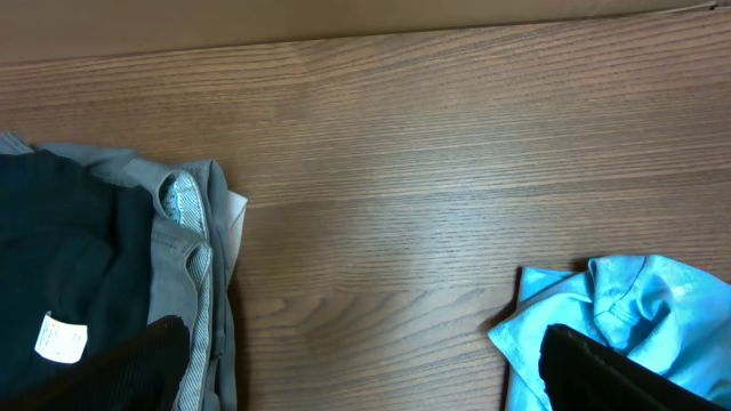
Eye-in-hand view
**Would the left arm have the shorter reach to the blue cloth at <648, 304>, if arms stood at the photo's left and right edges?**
no

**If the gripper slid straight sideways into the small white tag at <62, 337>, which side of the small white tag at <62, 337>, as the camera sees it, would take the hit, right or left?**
right

